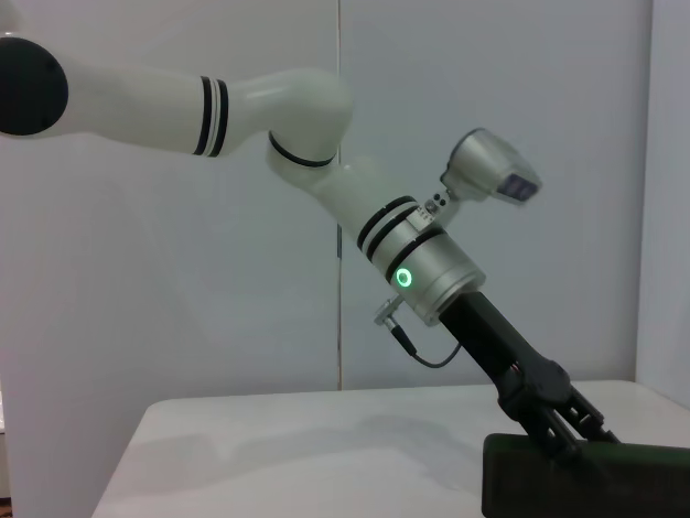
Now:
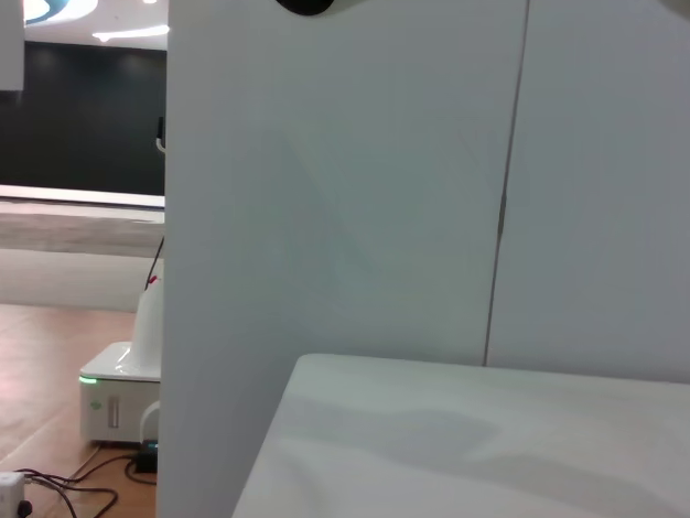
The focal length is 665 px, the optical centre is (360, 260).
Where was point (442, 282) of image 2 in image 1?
[290, 313]
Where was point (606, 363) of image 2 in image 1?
[452, 372]
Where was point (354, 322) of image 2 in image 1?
[205, 362]
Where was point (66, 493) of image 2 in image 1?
out of view
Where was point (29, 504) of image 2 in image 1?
out of view
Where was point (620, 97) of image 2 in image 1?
[436, 124]
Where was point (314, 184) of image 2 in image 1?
[148, 229]
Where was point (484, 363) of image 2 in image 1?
[339, 386]
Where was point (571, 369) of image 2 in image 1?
[421, 382]
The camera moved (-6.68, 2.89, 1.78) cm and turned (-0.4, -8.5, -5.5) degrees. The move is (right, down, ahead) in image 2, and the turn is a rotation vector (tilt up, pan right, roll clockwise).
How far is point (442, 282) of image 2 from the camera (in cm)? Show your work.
In image 1: (290, 313)
Lens distortion: small
Corrected for the turn = (290, 313) rotated by (0.4, 8.5, 5.5) degrees = (384, 306)
Shift in x = 384 - 442 = -58 px
Pixels from centre = 384 - 360 = 24 px
Depth = (focal length · move right - pixels from centre · move ahead) / shift = (665 · (-6.68) - 24 · 1.78) / (-58) = (-4442.2 - 42.72) / (-58) = -4484.92 / (-58) = 77.3 cm
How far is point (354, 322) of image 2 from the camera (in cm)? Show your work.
In image 1: (205, 362)
Lens distortion: small
Corrected for the turn = (205, 362) rotated by (0.4, 8.5, 5.5) degrees = (298, 345)
Shift in x = 298 - 354 = -56 px
Pixels from centre = 298 - 360 = -62 px
Depth = (focal length · move right - pixels from centre · move ahead) / shift = (665 · (-6.68) - (-62) · 1.78) / (-56) = (-4442.2 - (-110.36)) / (-56) = -4331.84 / (-56) = 77.4 cm
